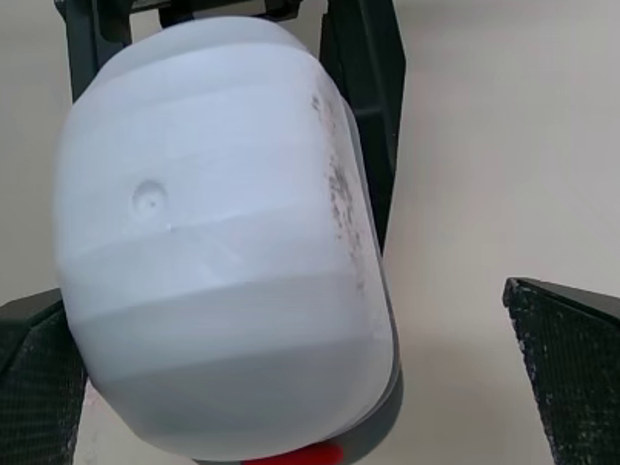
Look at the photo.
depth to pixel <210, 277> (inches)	3
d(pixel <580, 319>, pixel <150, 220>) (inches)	2
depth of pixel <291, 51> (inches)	4
